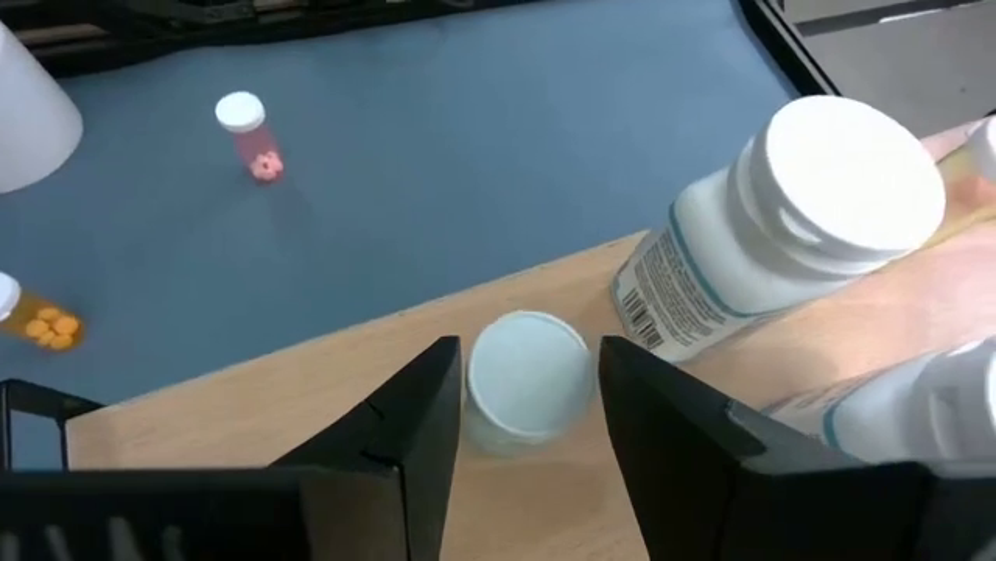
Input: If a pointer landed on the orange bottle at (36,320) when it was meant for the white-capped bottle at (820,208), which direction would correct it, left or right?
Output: Right.
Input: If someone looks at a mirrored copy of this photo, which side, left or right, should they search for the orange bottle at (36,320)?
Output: Right.
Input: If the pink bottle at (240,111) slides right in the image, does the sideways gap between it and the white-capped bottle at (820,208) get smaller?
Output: Yes.
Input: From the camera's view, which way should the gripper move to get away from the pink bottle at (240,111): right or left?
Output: Right.
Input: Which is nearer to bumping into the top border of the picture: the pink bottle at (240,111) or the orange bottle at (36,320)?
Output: The pink bottle.
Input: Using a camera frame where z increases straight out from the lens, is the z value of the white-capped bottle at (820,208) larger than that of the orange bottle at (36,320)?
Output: No.
